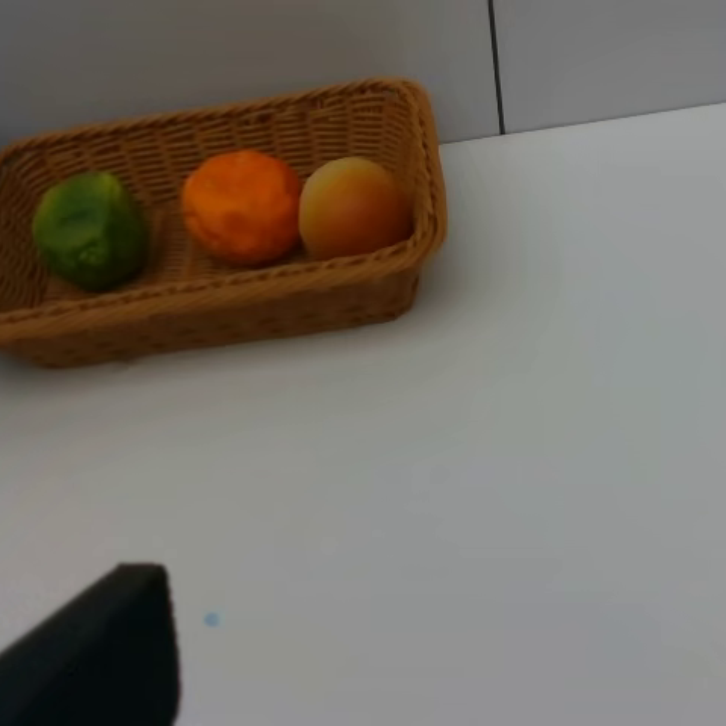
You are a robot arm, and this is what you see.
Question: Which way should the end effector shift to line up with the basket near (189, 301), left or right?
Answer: Relative to the end effector, the basket near (189, 301) falls on the left.

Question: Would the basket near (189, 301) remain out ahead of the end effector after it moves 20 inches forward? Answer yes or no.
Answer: No.

